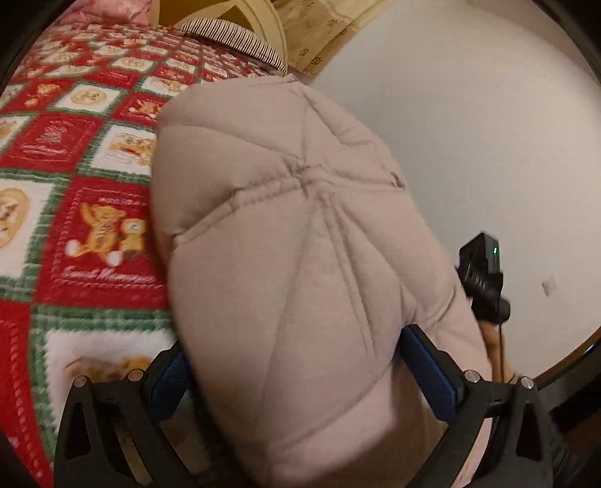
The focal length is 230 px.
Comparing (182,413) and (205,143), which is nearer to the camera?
(182,413)

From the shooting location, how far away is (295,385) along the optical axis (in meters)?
0.076

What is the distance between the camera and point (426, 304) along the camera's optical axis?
114 mm

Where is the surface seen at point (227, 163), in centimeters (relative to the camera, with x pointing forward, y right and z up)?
(10.0, -3.6, 4.5)

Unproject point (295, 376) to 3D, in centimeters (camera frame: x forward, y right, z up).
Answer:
(7.7, -0.3, -4.4)

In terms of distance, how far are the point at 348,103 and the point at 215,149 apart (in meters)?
2.055

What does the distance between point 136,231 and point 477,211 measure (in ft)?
4.681

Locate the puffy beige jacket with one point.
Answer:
(300,244)

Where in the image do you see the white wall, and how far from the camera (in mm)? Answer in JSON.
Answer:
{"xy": [469, 131], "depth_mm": 979}

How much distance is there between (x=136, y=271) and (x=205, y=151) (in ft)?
0.259

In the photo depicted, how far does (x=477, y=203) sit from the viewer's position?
1.005 metres

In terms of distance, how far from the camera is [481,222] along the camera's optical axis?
996 mm

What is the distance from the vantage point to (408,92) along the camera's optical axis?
4.074 feet

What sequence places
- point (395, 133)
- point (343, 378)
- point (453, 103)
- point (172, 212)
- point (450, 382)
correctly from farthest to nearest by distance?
point (395, 133), point (453, 103), point (172, 212), point (343, 378), point (450, 382)

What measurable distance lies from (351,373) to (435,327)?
0.061 m

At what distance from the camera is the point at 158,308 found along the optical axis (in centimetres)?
10.9

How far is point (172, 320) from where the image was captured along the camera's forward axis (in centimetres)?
11.2

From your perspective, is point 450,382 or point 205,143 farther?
point 205,143

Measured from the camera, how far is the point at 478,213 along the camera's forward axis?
39.51 inches
